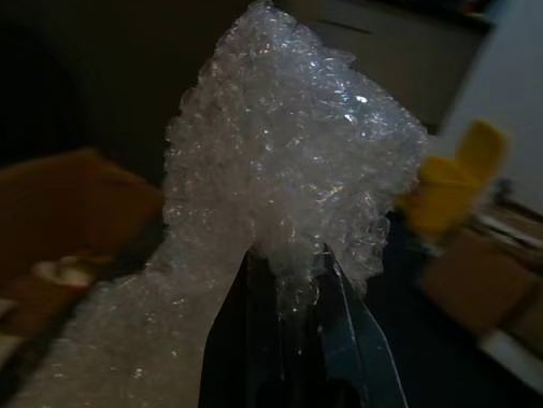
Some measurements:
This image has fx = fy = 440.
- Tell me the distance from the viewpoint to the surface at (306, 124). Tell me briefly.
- Estimated at 0.102 m.
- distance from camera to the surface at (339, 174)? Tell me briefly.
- Estimated at 0.099 m.
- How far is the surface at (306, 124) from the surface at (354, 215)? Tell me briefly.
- Around 0.024 m.
